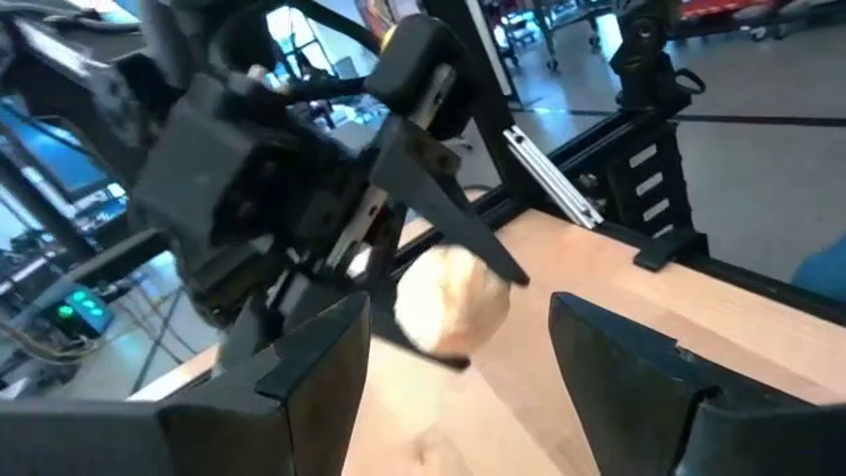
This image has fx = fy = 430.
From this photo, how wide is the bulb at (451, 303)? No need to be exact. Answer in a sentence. The real-world width of the bulb at (451, 303) is close to 0.04 m.
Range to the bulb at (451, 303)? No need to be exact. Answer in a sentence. The camera sees the bulb at (451, 303) at a depth of 0.16 m.
